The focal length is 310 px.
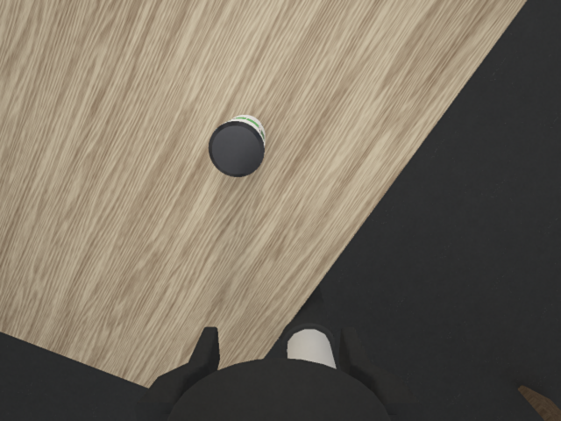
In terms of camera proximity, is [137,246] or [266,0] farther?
[137,246]

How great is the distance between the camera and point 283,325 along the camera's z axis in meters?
0.525

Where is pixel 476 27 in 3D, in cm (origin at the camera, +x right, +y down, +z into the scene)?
(24.3, -22.6, 38.6)

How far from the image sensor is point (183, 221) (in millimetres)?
455

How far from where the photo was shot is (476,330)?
1605 mm

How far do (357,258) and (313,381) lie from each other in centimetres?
139.8

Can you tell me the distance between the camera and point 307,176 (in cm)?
44.0

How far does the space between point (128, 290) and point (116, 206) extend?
0.140m

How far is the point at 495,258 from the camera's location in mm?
1466

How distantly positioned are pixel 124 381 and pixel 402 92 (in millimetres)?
1877

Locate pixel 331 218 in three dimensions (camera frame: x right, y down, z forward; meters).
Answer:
(0.076, 0.012, 0.463)

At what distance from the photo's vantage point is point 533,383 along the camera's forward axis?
5.740 feet

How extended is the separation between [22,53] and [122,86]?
0.118 meters

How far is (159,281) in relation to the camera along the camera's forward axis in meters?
0.487

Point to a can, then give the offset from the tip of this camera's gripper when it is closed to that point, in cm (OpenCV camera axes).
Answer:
(237, 146), offset (-3.9, -12.8, 13.3)

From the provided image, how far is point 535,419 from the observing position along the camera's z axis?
6.067ft

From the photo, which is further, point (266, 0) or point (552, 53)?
point (552, 53)
